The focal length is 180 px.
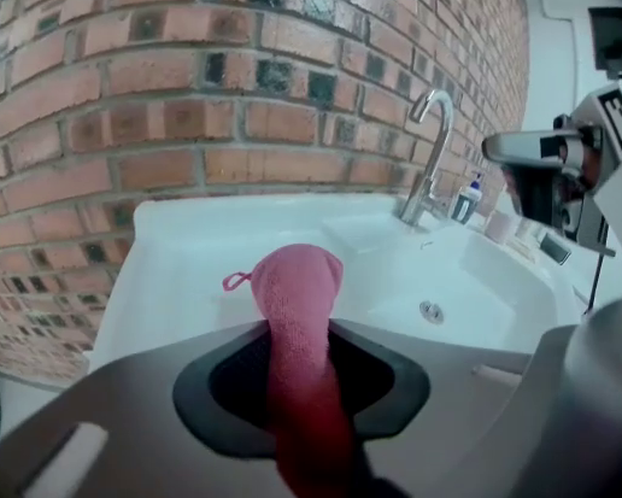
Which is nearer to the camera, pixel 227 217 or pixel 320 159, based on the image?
pixel 227 217

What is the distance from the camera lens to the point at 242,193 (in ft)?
0.845

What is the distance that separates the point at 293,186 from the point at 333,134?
109mm

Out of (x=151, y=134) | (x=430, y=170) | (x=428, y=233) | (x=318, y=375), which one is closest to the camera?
(x=318, y=375)

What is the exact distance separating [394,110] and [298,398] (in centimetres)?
43.1

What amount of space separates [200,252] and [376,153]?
35.7cm

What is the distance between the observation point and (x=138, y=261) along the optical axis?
0.167m

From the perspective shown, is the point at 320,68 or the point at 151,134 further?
the point at 320,68

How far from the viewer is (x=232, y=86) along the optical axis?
16.3cm

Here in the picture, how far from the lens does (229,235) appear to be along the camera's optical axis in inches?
9.99

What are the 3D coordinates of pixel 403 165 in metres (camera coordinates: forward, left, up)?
(0.377, -0.217, 0.188)

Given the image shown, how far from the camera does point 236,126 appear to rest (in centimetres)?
19.6

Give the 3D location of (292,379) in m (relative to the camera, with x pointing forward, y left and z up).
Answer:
(0.088, 0.009, -0.071)

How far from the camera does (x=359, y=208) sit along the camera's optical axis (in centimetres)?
35.2

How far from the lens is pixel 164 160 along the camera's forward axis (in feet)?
0.580

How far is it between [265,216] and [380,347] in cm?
23.9

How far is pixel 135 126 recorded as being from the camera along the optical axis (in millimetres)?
133

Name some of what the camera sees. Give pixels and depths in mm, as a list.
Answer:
- white sink [183,255]: 210 mm
- pink cloth [300,292]: 100 mm
- chrome faucet [432,158]: 310 mm
